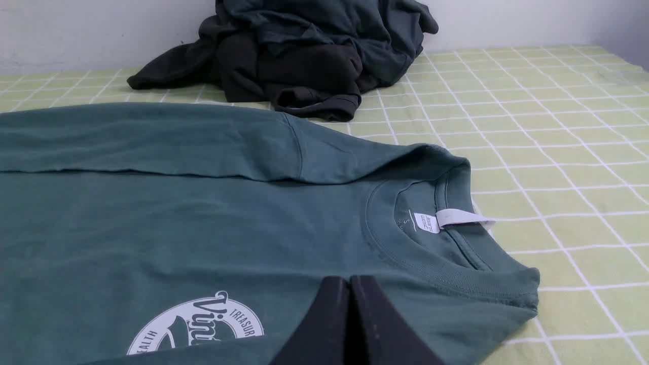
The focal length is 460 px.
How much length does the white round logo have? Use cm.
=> 7.0 centimeters
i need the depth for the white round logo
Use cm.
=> 30.3 centimeters
